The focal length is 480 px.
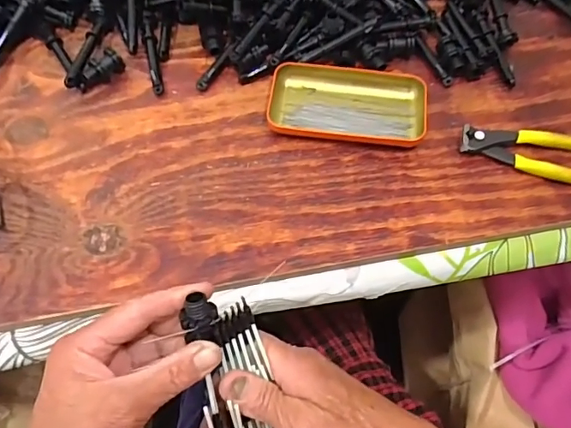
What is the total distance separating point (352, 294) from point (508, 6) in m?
0.385

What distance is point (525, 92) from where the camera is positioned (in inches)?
18.54

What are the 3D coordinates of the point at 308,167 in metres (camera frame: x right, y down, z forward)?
(0.021, -0.042, 0.431)

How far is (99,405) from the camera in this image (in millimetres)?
269

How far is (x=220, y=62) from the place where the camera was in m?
0.479

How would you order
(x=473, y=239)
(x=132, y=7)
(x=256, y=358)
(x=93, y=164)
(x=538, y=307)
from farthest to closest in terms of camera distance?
(x=538, y=307), (x=132, y=7), (x=93, y=164), (x=473, y=239), (x=256, y=358)

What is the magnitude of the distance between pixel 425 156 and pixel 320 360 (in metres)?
0.221

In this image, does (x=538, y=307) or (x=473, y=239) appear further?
(x=538, y=307)

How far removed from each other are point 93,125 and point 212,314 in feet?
0.821

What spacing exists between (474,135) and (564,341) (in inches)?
16.14

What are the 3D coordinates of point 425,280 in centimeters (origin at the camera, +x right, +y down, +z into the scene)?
(12.1, 5.7, 40.6)

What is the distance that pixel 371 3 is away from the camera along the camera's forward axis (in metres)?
0.501

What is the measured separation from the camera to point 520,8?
0.529 metres

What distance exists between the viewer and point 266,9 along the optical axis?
0.484 m

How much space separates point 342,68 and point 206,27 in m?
0.144

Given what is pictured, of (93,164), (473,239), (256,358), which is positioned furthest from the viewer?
(93,164)

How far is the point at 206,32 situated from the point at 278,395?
35.8 centimetres

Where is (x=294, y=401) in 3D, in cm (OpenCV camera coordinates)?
(0.6, 11.6, 29.8)

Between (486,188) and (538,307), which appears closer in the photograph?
(486,188)

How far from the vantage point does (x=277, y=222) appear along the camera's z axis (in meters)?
0.408

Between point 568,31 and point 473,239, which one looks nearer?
point 473,239

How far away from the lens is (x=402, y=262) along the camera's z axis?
40.8cm

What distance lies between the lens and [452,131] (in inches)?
17.58
